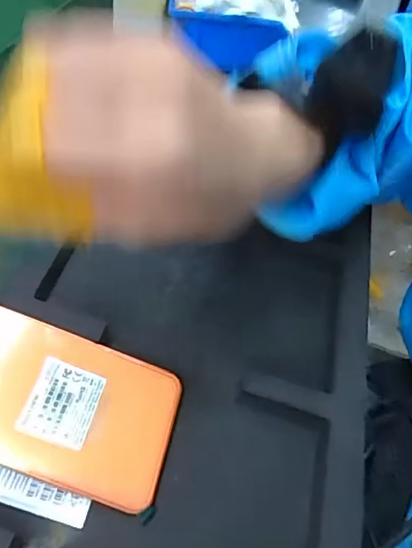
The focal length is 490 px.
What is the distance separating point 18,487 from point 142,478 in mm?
64

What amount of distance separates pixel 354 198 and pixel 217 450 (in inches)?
6.16

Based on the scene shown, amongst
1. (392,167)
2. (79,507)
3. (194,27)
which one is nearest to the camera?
(79,507)

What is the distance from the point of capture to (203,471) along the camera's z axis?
0.911 feet

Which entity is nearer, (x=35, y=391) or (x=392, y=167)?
(x=35, y=391)

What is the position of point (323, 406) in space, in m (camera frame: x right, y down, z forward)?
(0.064, 0.072, 0.287)

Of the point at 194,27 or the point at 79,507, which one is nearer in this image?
the point at 79,507

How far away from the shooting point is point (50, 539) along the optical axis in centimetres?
24.9

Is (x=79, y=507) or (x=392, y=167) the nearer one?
(x=79, y=507)

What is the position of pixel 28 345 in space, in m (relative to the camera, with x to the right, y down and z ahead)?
(-0.101, 0.040, 0.276)

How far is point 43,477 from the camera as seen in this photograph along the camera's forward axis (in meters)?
0.249

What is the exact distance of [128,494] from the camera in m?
0.257

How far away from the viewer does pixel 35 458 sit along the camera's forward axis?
251 millimetres

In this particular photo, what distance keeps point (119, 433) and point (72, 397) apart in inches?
1.25

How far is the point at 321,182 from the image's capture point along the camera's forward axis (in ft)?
0.822

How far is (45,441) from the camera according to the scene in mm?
256

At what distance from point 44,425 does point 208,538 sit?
100 millimetres

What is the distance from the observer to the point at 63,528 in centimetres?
25.2

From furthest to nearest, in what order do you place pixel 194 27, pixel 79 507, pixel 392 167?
pixel 194 27 > pixel 392 167 > pixel 79 507

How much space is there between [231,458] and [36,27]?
23.4 cm

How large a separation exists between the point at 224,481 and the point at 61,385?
0.332 ft

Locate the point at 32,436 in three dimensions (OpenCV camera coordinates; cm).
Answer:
(-9.0, 8.3, 25.5)

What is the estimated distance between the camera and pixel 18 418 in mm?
257
